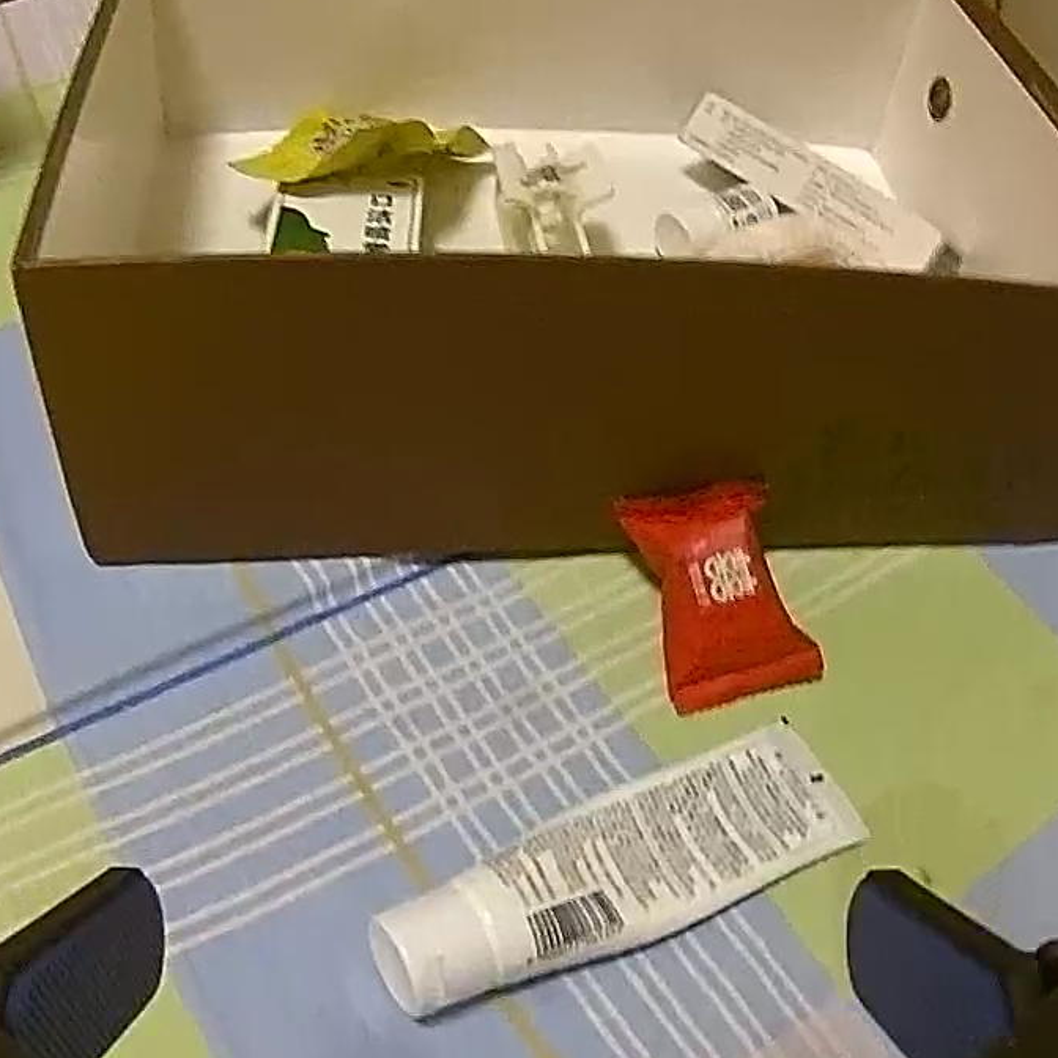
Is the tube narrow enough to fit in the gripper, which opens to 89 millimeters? Yes.
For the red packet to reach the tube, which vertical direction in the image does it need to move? down
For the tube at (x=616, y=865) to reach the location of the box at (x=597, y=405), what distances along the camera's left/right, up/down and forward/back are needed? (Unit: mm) left by 4, up by 121, forward by 18
